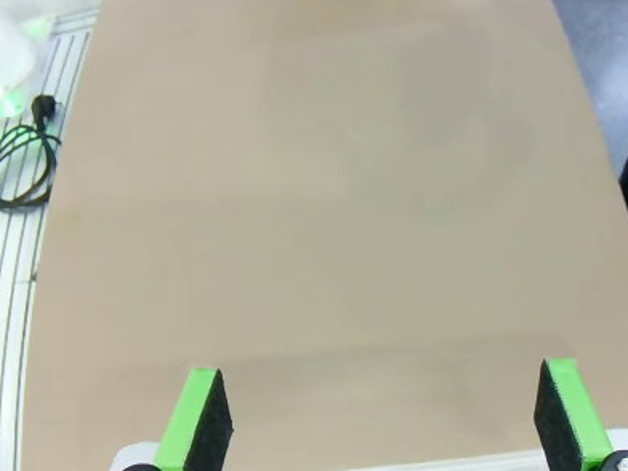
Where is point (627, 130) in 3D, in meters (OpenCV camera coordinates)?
(0.947, -0.317, 1.574)

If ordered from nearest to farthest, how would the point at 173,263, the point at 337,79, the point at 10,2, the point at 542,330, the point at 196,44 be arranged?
the point at 542,330
the point at 173,263
the point at 337,79
the point at 196,44
the point at 10,2

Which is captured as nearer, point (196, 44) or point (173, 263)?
point (173, 263)

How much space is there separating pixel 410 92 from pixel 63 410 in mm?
474

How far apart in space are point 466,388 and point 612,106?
151.1 centimetres

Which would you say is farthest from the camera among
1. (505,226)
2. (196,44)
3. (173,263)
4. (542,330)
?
(196,44)

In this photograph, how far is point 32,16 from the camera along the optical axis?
200.8cm

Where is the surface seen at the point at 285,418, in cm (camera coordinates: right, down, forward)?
(-2.5, 15.2, 47.0)

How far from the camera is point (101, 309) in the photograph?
0.54 metres

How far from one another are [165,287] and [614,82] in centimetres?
165.9

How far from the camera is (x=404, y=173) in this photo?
554 mm

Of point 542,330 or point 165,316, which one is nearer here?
point 542,330

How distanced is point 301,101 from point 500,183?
22.7 centimetres

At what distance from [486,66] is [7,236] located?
682mm

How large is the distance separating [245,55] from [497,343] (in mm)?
427

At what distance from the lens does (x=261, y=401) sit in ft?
1.57

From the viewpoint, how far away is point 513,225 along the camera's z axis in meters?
0.51

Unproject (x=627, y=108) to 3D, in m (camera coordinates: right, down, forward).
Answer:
(0.974, -0.397, 1.609)

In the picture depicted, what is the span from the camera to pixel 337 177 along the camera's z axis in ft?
1.85

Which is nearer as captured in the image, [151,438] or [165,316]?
[151,438]

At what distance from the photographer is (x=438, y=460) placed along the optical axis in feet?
1.42

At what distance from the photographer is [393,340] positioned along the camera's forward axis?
48.5 cm

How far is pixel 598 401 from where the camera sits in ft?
1.41
